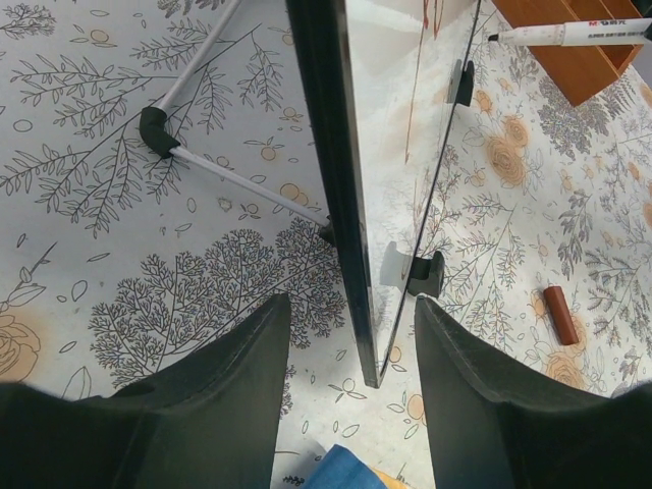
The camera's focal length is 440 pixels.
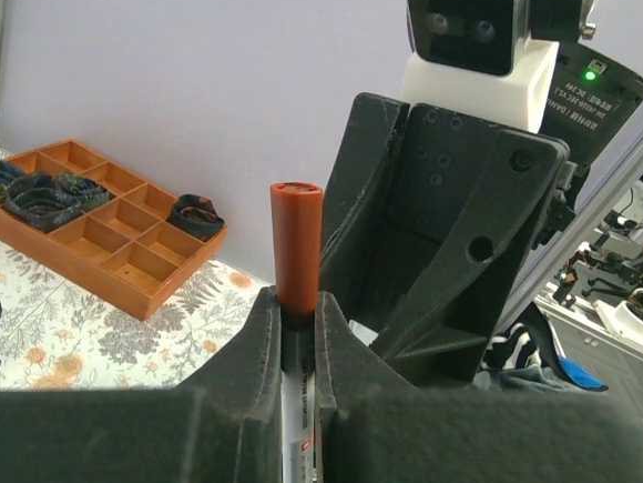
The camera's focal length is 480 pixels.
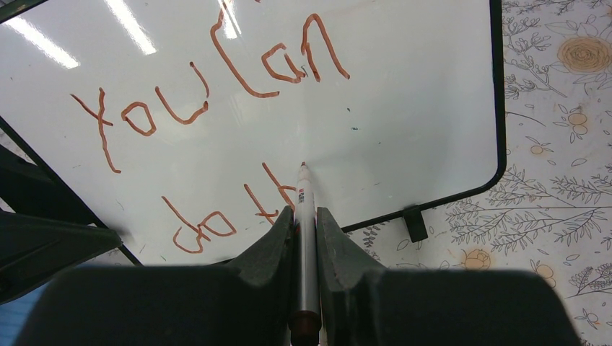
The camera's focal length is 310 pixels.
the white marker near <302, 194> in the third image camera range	17.1cm
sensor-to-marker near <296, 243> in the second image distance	11.4cm
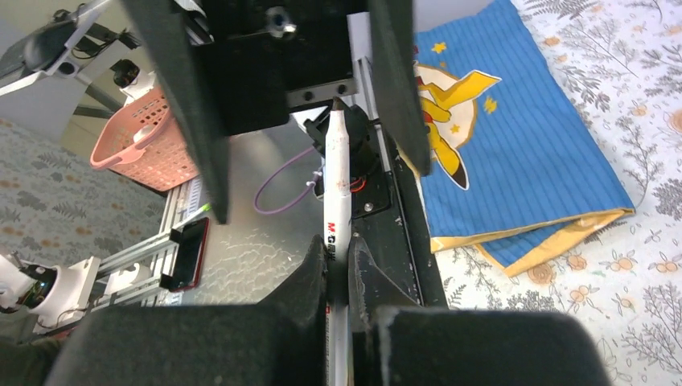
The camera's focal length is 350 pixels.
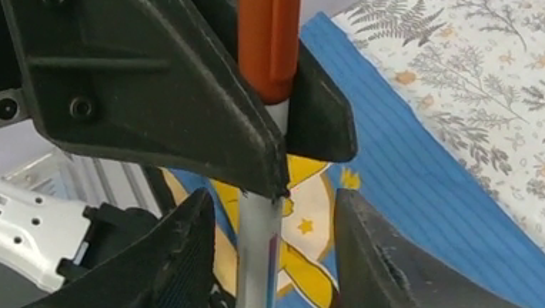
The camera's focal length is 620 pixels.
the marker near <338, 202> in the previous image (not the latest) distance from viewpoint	12.5cm
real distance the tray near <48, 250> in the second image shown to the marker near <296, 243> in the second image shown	65.6cm
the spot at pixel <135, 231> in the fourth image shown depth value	213.9cm
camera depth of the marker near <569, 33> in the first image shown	19.2cm
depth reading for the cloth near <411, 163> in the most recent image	60.3cm
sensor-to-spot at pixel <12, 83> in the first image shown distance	19.7cm
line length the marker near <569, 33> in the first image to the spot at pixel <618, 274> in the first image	25.4cm
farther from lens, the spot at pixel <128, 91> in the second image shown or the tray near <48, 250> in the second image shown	the spot at pixel <128, 91> in the second image shown
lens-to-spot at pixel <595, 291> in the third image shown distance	21.4cm
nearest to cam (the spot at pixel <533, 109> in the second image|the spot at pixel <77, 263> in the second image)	the spot at pixel <533, 109> in the second image
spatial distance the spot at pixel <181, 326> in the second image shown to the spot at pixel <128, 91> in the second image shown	43.0cm
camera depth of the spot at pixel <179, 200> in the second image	81.7cm
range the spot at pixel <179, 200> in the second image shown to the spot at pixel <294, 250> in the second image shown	74.5cm
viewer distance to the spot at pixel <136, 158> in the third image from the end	20.6cm
